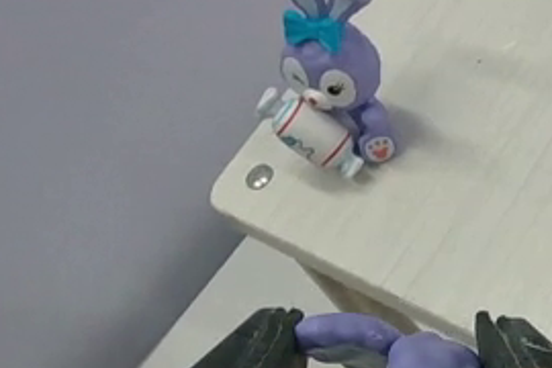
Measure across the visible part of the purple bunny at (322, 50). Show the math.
True size ≈ 3.1 cm
Edge pixels: (283, 58), (370, 42)
Apparent size = √((370 − 283)² + (58 − 42)²) = 88 px
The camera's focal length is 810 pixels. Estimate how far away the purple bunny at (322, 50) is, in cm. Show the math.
Depth = focal length × true size ÷ apparent size = 810 × 3.1 ÷ 88 = 28.5 cm
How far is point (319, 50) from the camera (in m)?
0.275
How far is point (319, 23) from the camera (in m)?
0.269
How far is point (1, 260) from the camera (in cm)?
65.8
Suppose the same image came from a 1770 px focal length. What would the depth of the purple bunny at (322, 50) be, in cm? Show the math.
Depth = focal length × true size ÷ apparent size = 1770 × 3.1 ÷ 88 = 62.4 cm
